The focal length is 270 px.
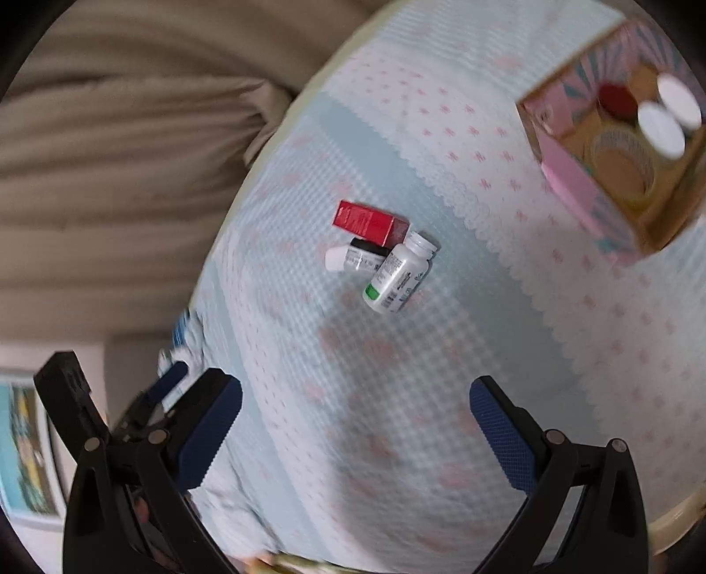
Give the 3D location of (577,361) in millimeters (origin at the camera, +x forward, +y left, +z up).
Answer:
(193, -221, -60)

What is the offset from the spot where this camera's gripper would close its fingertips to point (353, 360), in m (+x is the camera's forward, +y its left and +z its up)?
(0.250, 0.000, -0.048)

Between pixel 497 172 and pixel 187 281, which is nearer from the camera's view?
pixel 497 172

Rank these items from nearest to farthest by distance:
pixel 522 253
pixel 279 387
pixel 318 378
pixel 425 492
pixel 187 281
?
pixel 522 253 → pixel 425 492 → pixel 318 378 → pixel 279 387 → pixel 187 281

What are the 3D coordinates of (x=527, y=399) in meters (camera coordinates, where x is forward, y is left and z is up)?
(0.225, -0.182, -0.103)

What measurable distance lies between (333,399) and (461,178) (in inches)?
14.20

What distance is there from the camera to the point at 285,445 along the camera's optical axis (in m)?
0.48

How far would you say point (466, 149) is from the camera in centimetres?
27.3

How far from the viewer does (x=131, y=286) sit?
2.578ft

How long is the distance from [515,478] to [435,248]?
0.27 m

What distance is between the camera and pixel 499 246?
10.08 inches

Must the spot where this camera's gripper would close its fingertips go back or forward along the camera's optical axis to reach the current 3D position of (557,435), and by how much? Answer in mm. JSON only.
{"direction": "back", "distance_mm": 69}

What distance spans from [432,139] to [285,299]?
0.36m

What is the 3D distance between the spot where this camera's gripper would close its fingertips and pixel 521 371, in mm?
206

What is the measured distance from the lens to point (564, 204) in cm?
20.4

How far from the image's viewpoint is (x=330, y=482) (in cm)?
39.9

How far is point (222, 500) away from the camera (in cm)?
68.0

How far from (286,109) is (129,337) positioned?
116.5 centimetres

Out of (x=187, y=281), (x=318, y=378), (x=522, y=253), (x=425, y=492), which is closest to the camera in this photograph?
(x=522, y=253)

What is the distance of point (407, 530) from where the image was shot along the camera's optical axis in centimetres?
29.4

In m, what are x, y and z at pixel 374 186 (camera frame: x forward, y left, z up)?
(0.364, -0.031, 0.164)

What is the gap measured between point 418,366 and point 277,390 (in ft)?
1.00

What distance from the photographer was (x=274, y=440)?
50.5cm

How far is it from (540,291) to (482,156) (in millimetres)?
170

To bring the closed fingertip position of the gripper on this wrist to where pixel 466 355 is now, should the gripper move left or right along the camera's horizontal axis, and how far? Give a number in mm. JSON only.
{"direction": "right", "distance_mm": 125}

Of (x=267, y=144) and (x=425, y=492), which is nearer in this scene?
(x=425, y=492)
